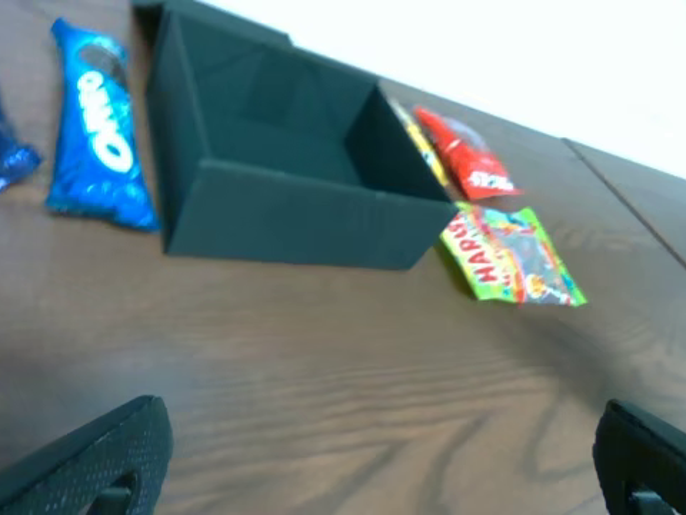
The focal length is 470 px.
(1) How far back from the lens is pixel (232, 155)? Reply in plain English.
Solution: 39.8cm from the camera.
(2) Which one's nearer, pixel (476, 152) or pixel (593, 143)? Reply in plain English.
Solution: Pixel (476, 152), I think.
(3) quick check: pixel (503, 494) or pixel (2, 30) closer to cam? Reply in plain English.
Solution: Pixel (503, 494) is closer to the camera.
